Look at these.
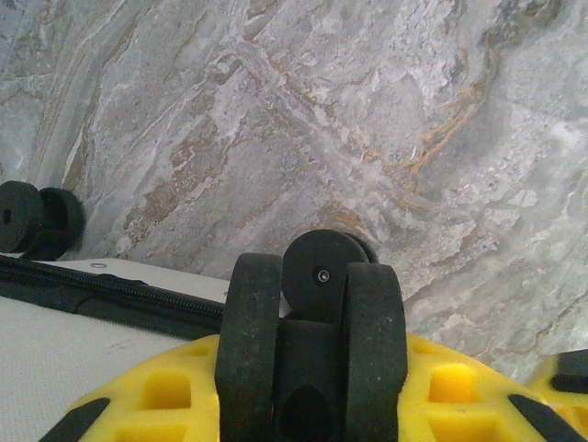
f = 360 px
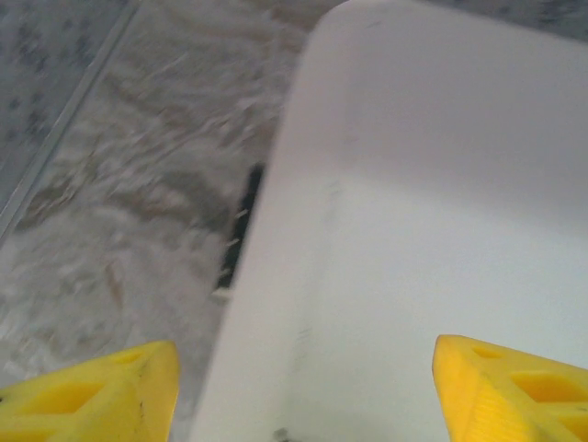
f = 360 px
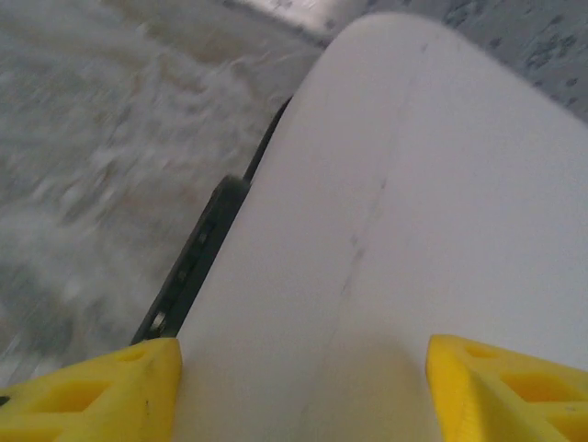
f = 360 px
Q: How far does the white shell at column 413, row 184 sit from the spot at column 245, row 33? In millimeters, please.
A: The straight-line distance between the spot at column 245, row 33 and the white shell at column 413, row 184 is 329 millimetres.
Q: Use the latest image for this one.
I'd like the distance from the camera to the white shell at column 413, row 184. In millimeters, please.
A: Seen from the camera, the white shell at column 413, row 184 lies at a depth of 131 millimetres.
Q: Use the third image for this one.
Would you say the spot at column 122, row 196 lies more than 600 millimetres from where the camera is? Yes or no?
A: No.
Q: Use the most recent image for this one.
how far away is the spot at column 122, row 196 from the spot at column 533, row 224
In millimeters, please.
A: Measured in 3D, the distance from the spot at column 533, row 224 to the spot at column 122, row 196 is 277 millimetres.
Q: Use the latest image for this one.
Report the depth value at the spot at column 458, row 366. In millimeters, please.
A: The distance from the camera to the spot at column 458, row 366 is 76 millimetres.
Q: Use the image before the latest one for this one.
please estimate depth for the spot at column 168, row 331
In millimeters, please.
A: The camera sees the spot at column 168, row 331 at a depth of 321 millimetres.
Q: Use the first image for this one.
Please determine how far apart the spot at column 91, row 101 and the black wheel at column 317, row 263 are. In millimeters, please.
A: The distance separating the spot at column 91, row 101 and the black wheel at column 317, row 263 is roughly 251 millimetres.
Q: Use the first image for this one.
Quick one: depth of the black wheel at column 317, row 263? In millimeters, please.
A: The camera depth at the black wheel at column 317, row 263 is 220 millimetres.
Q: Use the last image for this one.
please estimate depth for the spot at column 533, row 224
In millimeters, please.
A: Measured from the camera, the spot at column 533, row 224 is 143 millimetres away.
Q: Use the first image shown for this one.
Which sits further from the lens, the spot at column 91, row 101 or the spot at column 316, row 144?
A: Of the spot at column 316, row 144 and the spot at column 91, row 101, the one with the larger depth is the spot at column 91, row 101.
